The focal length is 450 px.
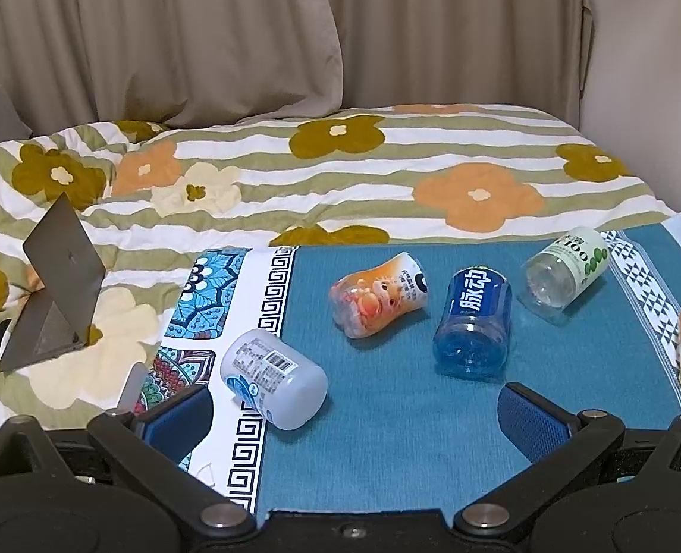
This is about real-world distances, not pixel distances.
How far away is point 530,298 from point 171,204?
0.885m

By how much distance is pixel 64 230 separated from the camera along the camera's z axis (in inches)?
29.09

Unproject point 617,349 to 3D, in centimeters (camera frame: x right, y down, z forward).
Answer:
(27.9, 7.2, 38.1)

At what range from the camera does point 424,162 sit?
3.462 feet

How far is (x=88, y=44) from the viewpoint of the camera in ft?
4.004

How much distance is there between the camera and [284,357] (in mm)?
344

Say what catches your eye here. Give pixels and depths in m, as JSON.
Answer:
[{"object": "teal cloth", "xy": [400, 445], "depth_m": 0.338}, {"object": "white cup", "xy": [273, 378], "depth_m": 0.330}, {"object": "blue cup", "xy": [474, 326], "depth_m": 0.349}, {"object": "green-labelled cup", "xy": [567, 273], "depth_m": 0.398}, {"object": "orange cartoon cup", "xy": [379, 294], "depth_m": 0.400}]

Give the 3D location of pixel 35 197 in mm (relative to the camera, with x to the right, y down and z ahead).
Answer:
(-827, -219, 981)

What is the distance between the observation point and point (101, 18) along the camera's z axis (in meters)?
1.175

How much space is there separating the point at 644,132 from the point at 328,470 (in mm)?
1272

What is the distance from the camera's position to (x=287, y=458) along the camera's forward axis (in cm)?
33.7

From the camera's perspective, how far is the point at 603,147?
4.143ft

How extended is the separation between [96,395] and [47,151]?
89.5cm

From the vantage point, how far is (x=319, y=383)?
346 millimetres

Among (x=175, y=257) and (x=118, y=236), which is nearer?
(x=175, y=257)

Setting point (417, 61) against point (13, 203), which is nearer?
point (13, 203)

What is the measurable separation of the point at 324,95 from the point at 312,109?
0.192ft

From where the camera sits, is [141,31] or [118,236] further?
[141,31]
